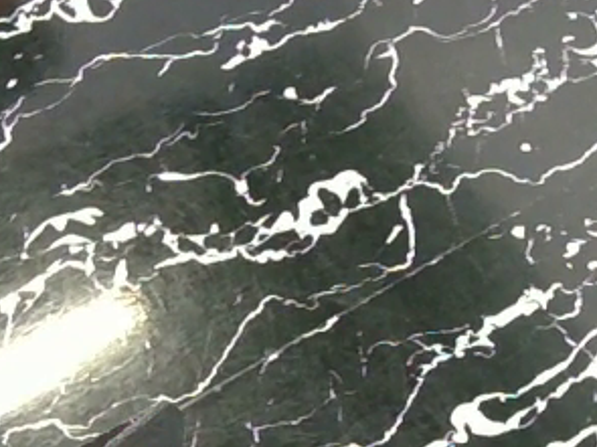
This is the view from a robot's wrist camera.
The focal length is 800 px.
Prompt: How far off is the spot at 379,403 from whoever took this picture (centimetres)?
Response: 36.4 centimetres

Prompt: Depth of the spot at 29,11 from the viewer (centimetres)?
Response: 43.1 centimetres

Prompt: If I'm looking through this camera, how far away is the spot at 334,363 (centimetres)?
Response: 37.0 centimetres

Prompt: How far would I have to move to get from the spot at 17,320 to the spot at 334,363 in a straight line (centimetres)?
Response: 14.3 centimetres

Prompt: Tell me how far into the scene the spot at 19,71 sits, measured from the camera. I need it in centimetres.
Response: 41.8 centimetres

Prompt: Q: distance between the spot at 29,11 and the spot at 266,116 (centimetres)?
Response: 12.8 centimetres

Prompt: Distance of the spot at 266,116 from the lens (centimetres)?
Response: 41.7 centimetres

